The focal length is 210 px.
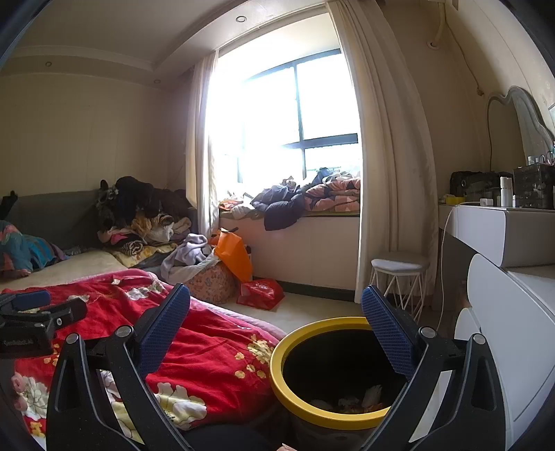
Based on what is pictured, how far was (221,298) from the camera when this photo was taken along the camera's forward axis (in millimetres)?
1618

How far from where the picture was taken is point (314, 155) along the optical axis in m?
2.287

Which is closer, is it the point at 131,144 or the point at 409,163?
the point at 409,163

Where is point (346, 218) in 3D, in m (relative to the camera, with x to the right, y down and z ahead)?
(0.499, -0.067, 1.463)

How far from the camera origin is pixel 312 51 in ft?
6.214

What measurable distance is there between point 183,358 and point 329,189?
57.26 inches

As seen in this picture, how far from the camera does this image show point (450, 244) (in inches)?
39.77

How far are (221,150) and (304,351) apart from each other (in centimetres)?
221.1

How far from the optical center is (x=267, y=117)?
254.0 cm

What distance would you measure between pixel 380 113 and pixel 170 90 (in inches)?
118.67

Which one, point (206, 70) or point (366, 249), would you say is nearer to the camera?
point (366, 249)

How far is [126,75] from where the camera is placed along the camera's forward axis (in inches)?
68.19

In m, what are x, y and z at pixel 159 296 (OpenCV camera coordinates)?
(-0.343, 0.200, 0.533)

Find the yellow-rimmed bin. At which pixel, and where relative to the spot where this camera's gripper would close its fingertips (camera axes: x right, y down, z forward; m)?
(277, 360), offset (0.001, 0.180, 0.169)

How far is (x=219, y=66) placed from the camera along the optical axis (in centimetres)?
197.4

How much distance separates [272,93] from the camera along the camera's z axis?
96.75 inches

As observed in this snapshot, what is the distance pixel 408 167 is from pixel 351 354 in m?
1.183

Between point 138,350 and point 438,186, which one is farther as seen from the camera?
point 438,186
